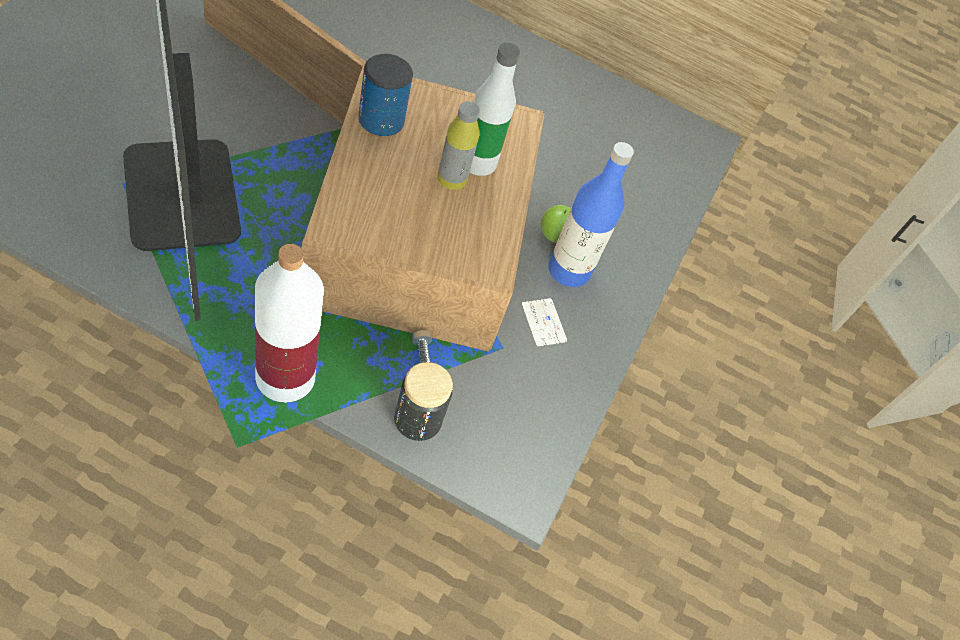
[request] how long is the can
A. 0.12 m B. 0.06 m
[reply] A
[request] Give me the width of the jar, please.
A. 0.10 m B. 0.05 m C. 0.15 m D. 0.07 m
[reply] D
[request] How wide is the can where the fingers would close on it?
A. 0.07 m B. 0.15 m
[reply] A
